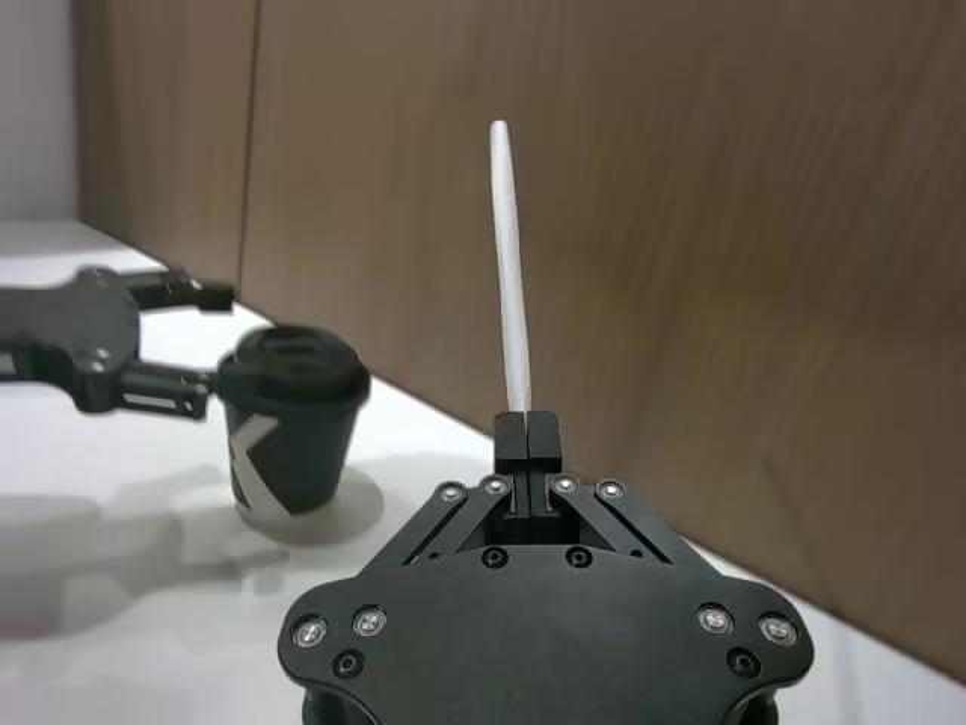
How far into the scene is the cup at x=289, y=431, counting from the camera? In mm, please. The depth is 338 millimeters.
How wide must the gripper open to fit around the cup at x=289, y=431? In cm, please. Close to 7.7 centimeters.
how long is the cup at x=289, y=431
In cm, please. Roughly 12.0 centimeters.
